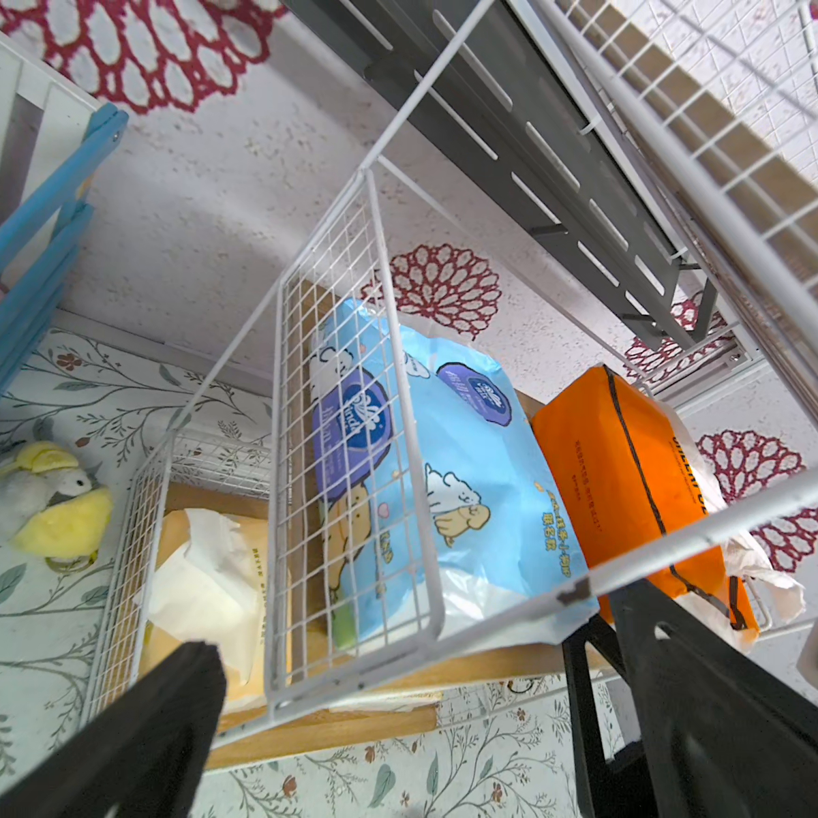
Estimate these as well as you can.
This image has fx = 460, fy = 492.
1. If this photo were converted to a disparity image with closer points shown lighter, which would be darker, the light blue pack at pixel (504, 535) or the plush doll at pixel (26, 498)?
the plush doll
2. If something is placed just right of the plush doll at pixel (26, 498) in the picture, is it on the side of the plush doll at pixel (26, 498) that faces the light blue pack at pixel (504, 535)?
yes
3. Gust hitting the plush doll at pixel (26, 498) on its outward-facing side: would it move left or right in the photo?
right
